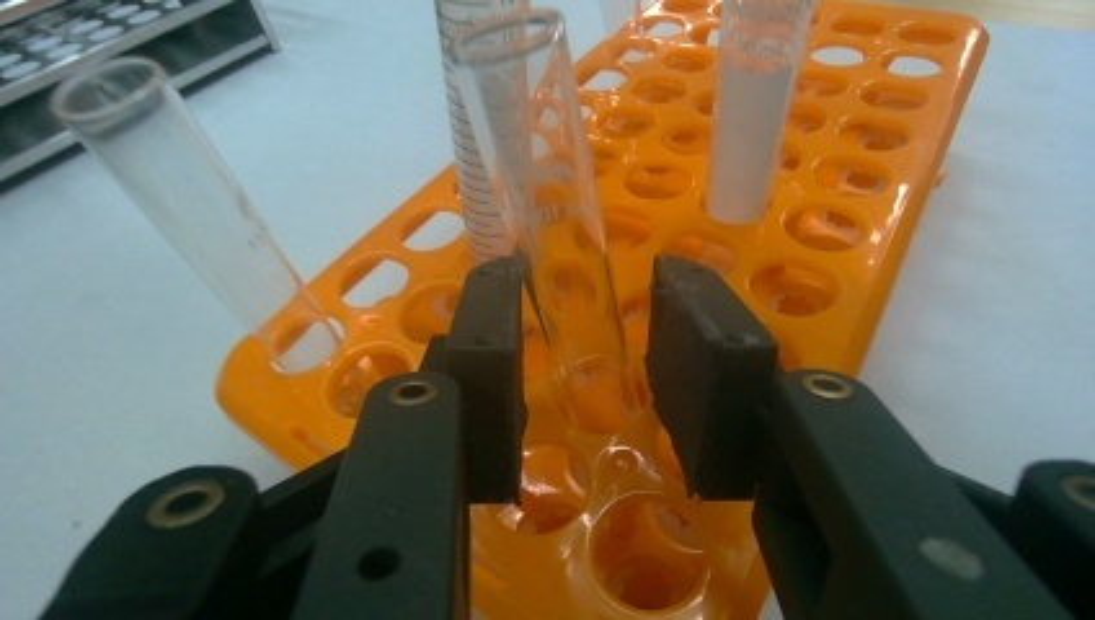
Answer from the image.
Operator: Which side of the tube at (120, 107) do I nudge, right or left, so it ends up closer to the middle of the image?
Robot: left
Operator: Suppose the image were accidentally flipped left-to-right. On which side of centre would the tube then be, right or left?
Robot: right
